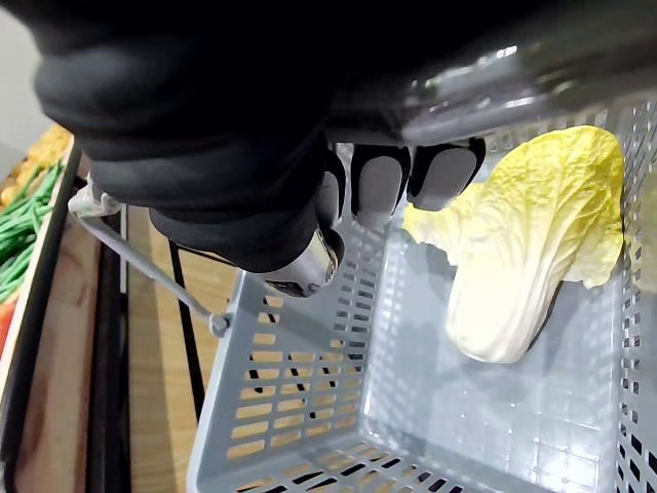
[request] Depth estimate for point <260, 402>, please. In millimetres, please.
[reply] 243 mm
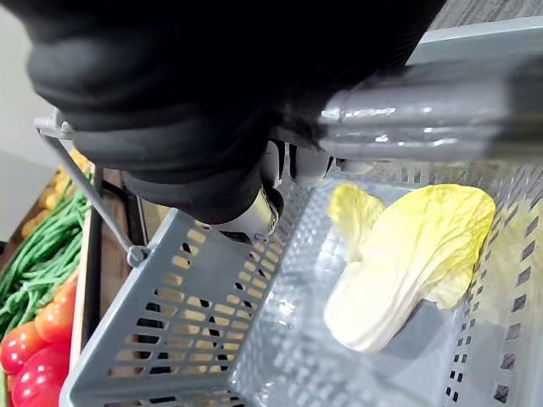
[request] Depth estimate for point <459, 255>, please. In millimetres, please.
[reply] 214 mm
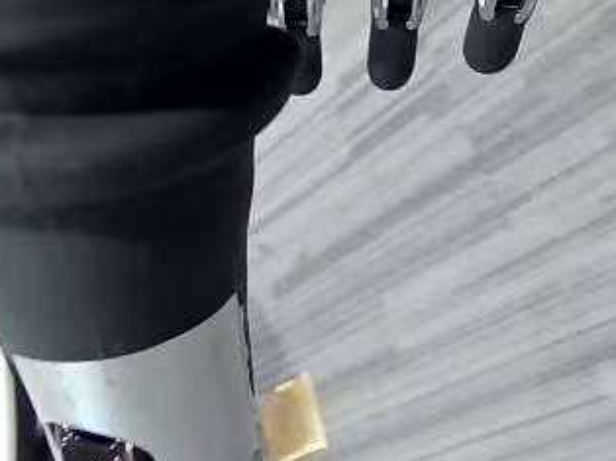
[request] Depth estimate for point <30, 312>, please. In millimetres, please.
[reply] 72 mm
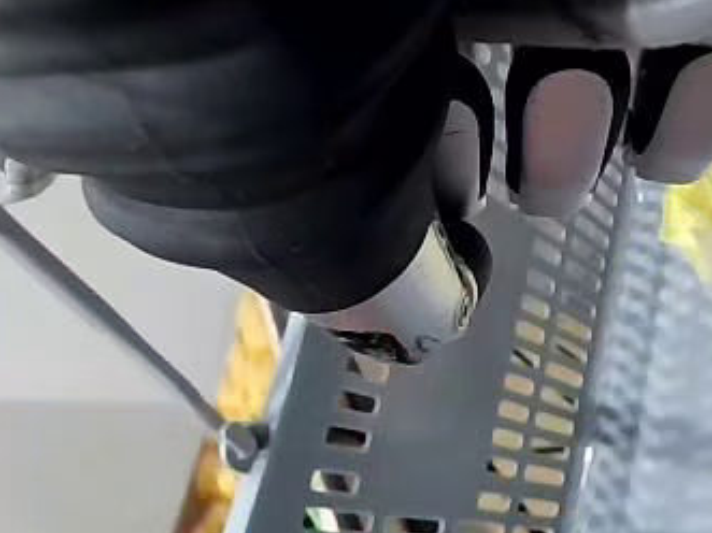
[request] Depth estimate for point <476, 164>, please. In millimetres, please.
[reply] 100 mm
